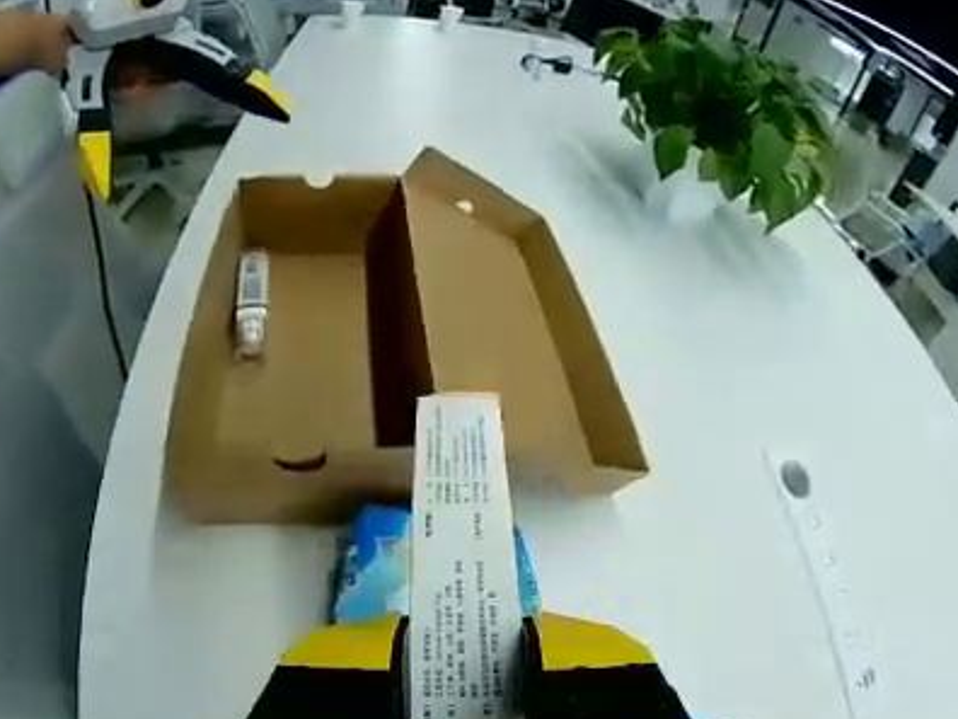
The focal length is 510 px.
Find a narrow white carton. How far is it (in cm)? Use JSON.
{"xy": [468, 613], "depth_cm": 11.5}
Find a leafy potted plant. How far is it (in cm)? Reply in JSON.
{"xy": [719, 100], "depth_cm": 49.0}
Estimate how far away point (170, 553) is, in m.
0.28
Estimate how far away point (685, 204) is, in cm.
65.8
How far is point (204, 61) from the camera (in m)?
0.28
